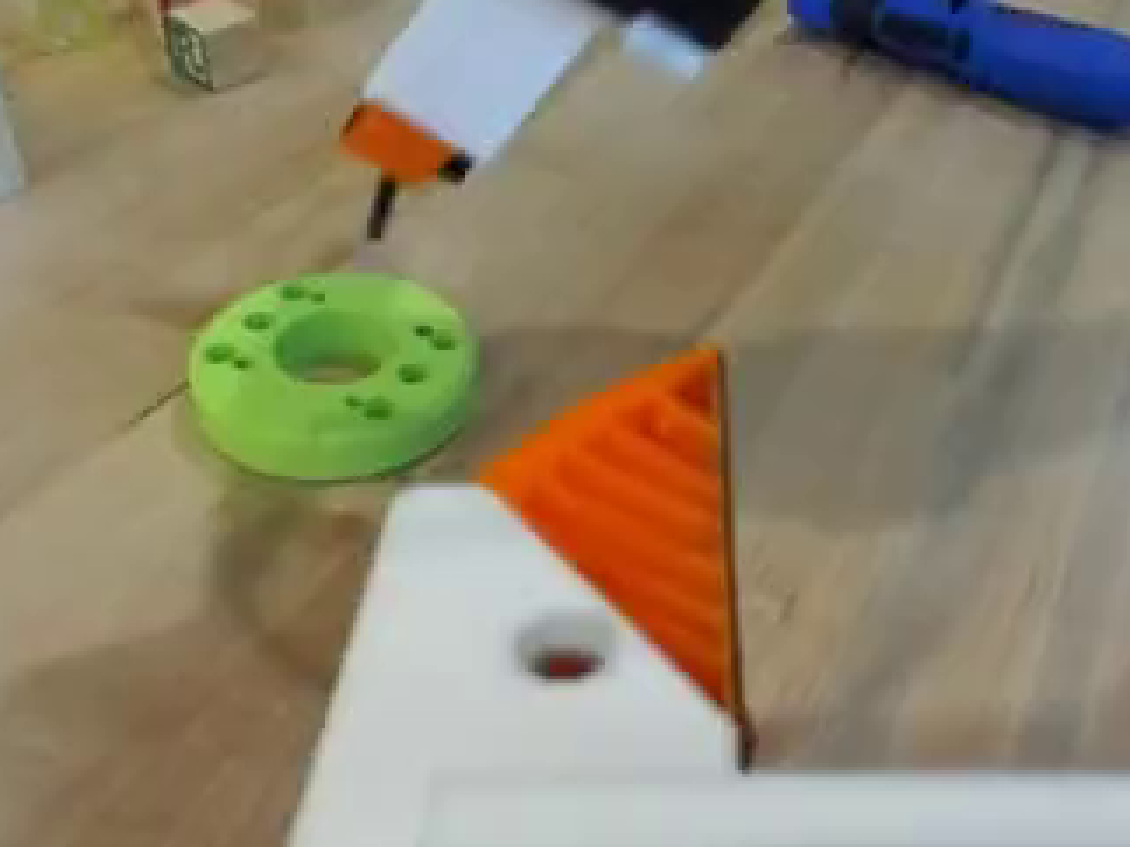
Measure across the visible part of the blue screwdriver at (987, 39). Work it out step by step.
True size ≈ 4.3 cm
Edge pixels: (971, 89), (998, 6)
Apparent size = √((998 − 971)² + (89 − 6)²) = 87 px
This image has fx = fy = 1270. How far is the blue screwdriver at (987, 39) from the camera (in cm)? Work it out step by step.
Distance from the camera = focal length × true size ÷ apparent size = 1270 × 4.3 ÷ 87 = 62.8 cm
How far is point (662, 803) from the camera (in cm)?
10.2
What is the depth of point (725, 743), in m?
0.119
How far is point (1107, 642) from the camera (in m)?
0.373
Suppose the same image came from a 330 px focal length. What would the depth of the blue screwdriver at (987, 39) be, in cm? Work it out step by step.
Distance from the camera = focal length × true size ÷ apparent size = 330 × 4.3 ÷ 87 = 16.3 cm
